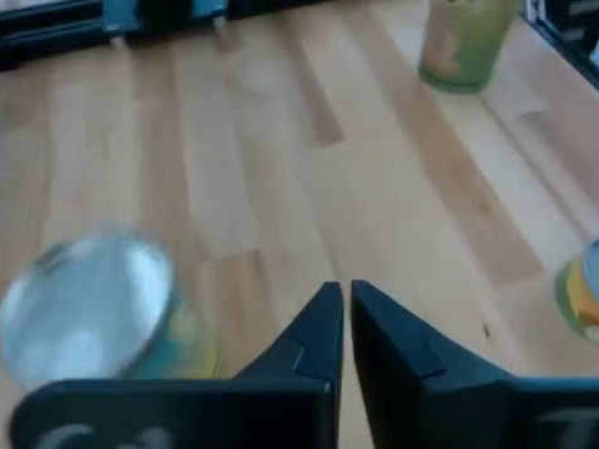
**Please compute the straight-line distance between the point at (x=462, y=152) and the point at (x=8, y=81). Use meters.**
0.441

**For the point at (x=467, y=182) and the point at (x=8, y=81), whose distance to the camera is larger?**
point at (x=8, y=81)

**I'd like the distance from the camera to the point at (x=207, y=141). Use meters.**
0.345

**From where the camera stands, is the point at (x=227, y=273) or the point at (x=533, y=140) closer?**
point at (x=227, y=273)

